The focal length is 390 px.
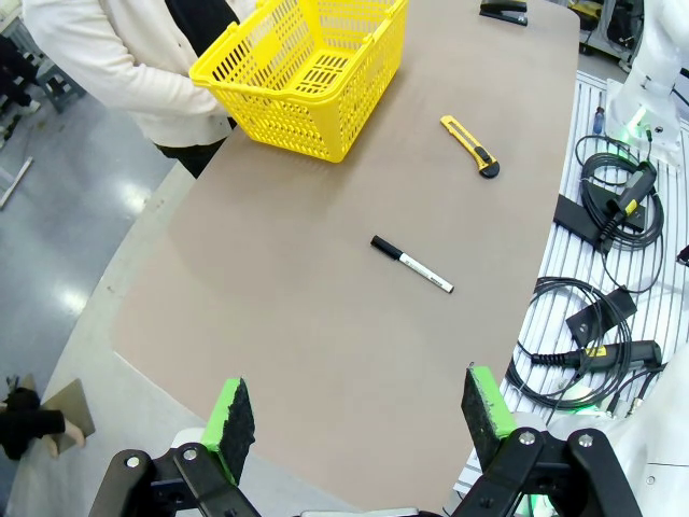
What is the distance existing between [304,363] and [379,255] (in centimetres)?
18.6

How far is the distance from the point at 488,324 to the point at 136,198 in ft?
6.442

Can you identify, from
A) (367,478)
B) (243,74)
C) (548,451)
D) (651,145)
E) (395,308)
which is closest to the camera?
(548,451)

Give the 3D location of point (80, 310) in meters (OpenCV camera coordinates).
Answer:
(-1.349, 0.250, 1.676)

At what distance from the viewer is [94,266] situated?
69.53 inches

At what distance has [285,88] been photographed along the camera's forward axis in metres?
0.715

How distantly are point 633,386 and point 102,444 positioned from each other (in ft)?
6.162

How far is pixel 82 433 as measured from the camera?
1.376 m

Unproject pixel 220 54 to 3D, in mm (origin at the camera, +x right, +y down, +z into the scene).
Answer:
(-198, -334, 546)

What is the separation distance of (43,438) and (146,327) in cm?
161.4

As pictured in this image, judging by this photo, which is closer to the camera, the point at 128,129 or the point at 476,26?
the point at 476,26

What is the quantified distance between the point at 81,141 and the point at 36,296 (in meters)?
1.145

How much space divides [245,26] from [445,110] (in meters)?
0.382

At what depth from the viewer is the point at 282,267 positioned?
0.578m

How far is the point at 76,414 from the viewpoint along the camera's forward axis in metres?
1.438

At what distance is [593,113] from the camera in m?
0.781

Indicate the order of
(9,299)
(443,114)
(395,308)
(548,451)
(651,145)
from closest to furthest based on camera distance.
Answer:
(548,451) → (395,308) → (443,114) → (651,145) → (9,299)

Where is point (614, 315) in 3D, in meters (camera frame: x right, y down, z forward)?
(0.479, 0.094, 0.568)

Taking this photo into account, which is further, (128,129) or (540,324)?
(128,129)

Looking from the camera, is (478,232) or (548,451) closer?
(548,451)

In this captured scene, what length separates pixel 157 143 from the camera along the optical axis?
0.811 metres

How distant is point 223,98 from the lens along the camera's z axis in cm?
53.3

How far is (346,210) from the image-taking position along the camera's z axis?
0.600 m
